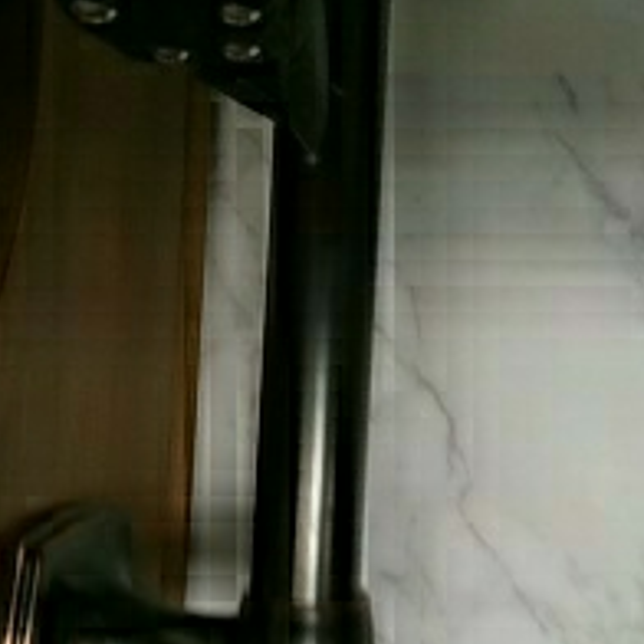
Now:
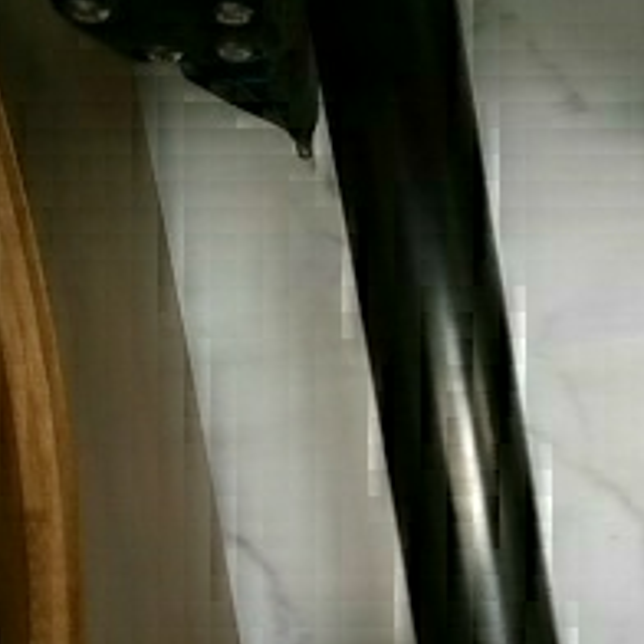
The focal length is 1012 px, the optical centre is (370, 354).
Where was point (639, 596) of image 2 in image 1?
out of view
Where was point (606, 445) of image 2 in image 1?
out of view
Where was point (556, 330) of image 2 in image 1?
out of view
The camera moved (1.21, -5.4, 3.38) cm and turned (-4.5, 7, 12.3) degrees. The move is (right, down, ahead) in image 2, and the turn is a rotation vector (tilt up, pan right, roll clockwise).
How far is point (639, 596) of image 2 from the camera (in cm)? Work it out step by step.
Same point in image 1: out of view, so can't triangulate
Depth ≈ 23.0 cm
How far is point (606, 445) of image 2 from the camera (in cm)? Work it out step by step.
Same point in image 1: out of view, so can't triangulate
Depth ≈ 22.8 cm
